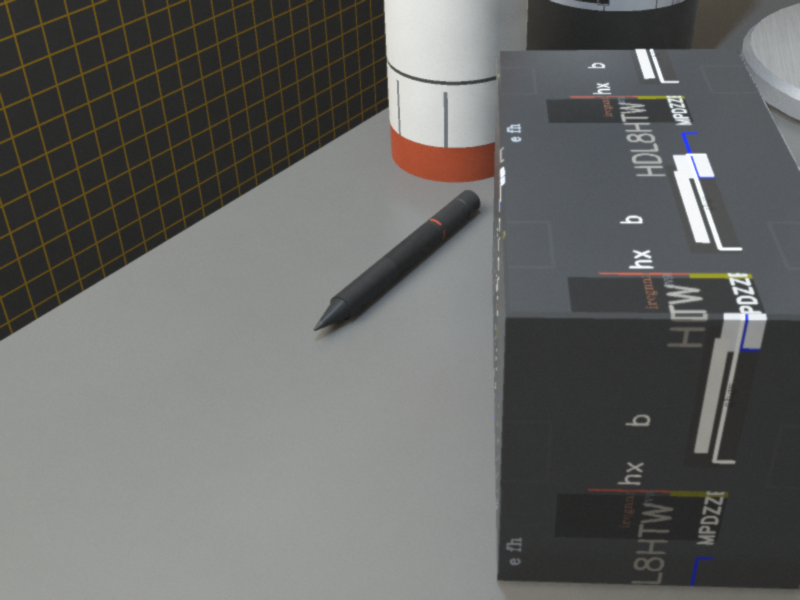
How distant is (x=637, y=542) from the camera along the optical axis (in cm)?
22.7

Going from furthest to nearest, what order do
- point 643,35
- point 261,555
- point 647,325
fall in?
point 643,35 > point 261,555 > point 647,325

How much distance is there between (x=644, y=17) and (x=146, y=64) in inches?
18.30

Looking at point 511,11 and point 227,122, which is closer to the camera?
point 511,11

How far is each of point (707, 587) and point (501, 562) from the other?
48 mm

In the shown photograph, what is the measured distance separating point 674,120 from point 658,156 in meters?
0.020

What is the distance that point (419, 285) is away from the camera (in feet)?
1.108

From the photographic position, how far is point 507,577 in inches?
9.34

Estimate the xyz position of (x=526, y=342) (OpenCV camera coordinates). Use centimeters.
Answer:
(2.4, 0.8, 19.6)

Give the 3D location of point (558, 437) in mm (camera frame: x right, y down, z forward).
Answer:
(33, 28, 210)

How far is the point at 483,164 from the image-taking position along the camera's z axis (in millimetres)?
390

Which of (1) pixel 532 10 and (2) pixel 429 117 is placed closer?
(2) pixel 429 117

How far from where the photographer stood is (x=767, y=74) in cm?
43.2

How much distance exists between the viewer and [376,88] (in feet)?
3.368

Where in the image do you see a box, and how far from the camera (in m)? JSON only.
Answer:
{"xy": [644, 322], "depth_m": 0.191}

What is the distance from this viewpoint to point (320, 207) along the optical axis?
0.381 m

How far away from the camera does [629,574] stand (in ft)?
0.767

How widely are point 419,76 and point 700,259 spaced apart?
190 mm
